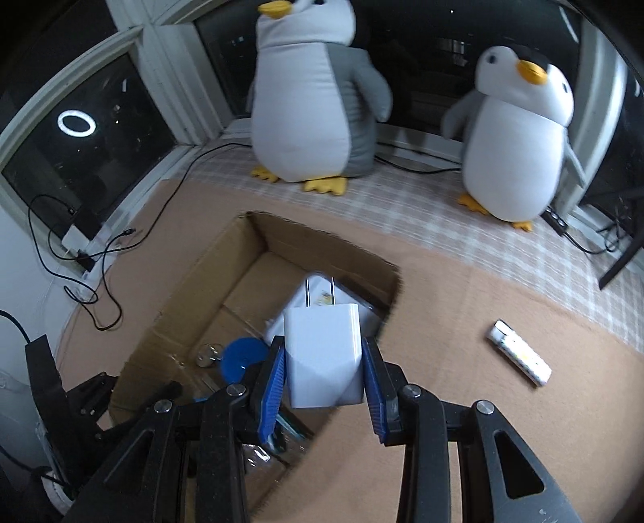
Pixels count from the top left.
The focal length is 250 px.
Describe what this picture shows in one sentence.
A black gripper with blue pads holds a white plug charger above an open cardboard box on a tan surface, with two plush penguins by dark windows behind it.
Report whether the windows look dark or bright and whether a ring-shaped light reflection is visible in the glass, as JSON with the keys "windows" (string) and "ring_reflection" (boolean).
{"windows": "dark", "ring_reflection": true}
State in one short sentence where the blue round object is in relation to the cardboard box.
The blue round object is in the cardboard box.
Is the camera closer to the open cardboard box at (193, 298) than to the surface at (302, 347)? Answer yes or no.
No
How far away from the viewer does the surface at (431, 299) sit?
Around 21.8 centimeters
